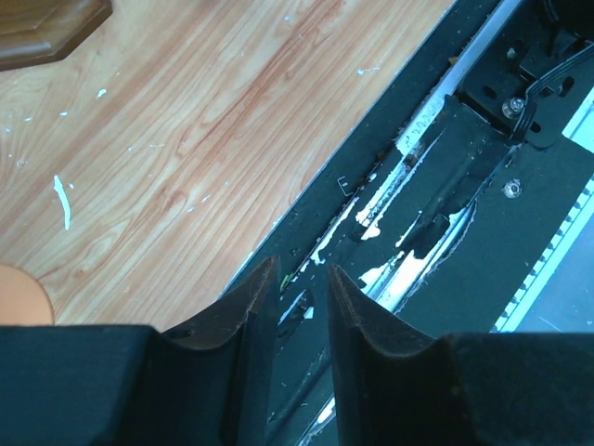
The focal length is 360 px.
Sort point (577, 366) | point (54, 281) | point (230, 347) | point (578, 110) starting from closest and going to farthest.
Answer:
1. point (577, 366)
2. point (230, 347)
3. point (54, 281)
4. point (578, 110)

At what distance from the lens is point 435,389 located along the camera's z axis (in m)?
0.036

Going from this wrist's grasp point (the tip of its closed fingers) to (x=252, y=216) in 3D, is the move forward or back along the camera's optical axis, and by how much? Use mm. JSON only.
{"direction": "forward", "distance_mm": 73}

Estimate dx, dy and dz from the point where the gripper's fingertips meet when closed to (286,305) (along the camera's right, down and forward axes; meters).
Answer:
(-0.009, 0.029, 0.070)

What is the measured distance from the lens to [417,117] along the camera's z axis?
23.4cm

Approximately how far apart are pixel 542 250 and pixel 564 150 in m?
0.067

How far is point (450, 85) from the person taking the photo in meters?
0.236

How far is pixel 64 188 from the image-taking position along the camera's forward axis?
21.8cm

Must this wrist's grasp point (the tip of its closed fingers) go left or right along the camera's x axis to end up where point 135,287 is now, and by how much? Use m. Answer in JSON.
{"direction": "left", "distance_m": 0.099}

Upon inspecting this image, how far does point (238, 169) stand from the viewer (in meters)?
0.224

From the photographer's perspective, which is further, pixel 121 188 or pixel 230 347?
pixel 121 188

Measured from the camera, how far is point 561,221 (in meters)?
0.228

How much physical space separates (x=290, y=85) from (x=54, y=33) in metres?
0.150

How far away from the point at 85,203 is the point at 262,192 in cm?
10.7

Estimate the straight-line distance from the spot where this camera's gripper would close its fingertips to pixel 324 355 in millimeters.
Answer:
91

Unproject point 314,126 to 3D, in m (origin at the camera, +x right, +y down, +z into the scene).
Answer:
(0.007, -0.063, 0.229)

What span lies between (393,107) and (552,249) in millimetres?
136

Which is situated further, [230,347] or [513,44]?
[513,44]

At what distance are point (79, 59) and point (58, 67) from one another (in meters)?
0.013

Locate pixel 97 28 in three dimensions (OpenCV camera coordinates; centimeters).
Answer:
(-13.0, -12.6, 22.7)

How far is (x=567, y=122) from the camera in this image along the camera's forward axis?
231mm

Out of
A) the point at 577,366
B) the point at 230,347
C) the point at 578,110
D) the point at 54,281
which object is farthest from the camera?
the point at 578,110

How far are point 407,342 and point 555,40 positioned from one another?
253 millimetres

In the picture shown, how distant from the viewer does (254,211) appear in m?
0.222

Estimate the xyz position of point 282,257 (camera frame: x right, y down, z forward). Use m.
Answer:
(-0.012, 0.019, 0.223)

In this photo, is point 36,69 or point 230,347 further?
point 36,69

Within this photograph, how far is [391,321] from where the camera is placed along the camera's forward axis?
0.087 meters
